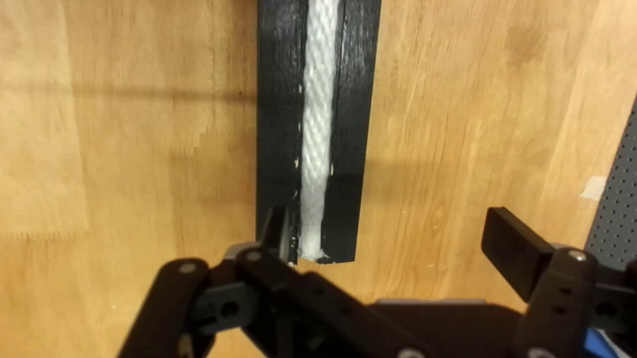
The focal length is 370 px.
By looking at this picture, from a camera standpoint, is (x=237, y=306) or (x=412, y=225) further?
(x=412, y=225)

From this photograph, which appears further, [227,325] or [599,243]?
[599,243]

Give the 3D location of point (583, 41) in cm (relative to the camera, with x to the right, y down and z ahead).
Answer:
(21.7, -11.5, 30.0)

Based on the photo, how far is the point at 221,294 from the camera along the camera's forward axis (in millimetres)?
110

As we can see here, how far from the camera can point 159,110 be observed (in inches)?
9.77

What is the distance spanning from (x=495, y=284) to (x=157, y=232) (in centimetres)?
31.9

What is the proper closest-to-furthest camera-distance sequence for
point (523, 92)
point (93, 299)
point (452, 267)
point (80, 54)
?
point (80, 54) < point (93, 299) < point (523, 92) < point (452, 267)

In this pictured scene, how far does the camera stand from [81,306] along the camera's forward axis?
0.28 meters

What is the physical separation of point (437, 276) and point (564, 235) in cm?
13.8

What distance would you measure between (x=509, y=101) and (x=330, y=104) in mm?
177

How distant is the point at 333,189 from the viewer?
23.1 centimetres

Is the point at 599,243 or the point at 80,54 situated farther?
the point at 599,243

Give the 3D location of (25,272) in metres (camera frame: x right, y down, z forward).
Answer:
(-0.212, 0.066, 0.263)

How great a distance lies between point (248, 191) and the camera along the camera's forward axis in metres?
0.28

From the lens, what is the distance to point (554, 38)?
29.4 cm

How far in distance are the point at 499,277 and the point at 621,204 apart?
0.13 metres

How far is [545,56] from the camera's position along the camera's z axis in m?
0.30

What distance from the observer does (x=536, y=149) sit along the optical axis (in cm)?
32.4

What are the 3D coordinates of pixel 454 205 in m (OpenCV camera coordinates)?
(0.120, 0.022, 0.325)

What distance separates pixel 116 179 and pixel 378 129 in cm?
19.5

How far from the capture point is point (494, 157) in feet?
1.04

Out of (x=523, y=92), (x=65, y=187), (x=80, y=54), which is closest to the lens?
(x=80, y=54)

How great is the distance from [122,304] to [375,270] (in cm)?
21.0
